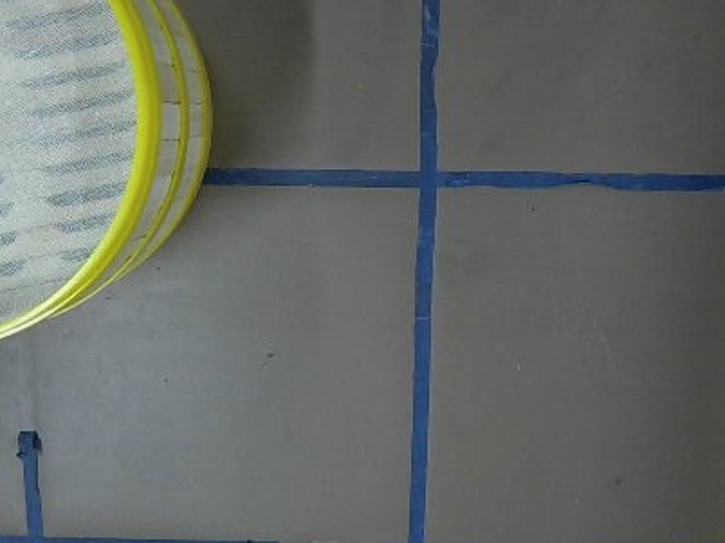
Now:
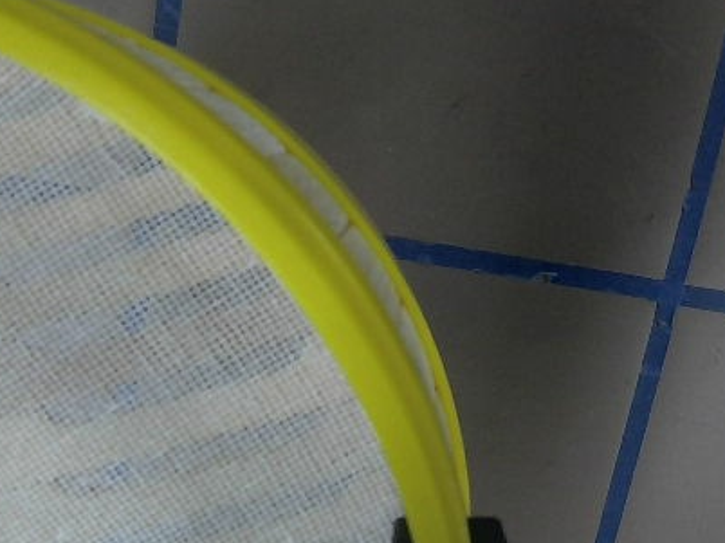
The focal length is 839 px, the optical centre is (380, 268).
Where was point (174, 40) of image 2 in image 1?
[436, 52]
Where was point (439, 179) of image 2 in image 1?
[641, 124]
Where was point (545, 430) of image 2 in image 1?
out of view
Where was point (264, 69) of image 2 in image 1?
[503, 63]
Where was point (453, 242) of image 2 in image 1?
[658, 171]
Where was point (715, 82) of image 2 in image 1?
out of view
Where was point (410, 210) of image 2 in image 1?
[622, 151]
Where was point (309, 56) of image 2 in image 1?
[534, 49]
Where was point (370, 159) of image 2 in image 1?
[588, 117]
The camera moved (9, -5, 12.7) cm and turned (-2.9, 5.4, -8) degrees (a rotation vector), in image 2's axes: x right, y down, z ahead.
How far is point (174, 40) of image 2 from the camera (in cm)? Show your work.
Match in image 1: (436, 52)
Lens distortion: small
Without the rotation = (436, 52) rotated by (2.9, -5.4, 8) degrees = (390, 12)
Shift in x = 390 - 174 = 216 px
Pixels from centre = 390 - 380 = 10 px
Depth = (focal length * move right - pixels from centre * move ahead) / shift = (839 * 9 - 10 * 12.7) / 216 = (7551 - 127) / 216 = 7424 / 216 = 34.4 cm
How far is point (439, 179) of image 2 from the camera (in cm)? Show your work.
Match in image 1: (641, 124)
Lens distortion: small
Without the rotation = (641, 124) rotated by (2.9, -5.4, 8) degrees = (579, 116)
Shift in x = 579 - 439 = 140 px
Pixels from centre = 579 - 380 = 199 px
Depth = (focal length * move right - pixels from centre * move ahead) / shift = (839 * 9 - 199 * 12.7) / 140 = (7551 - 2527.3) / 140 = 5023.7 / 140 = 35.9 cm
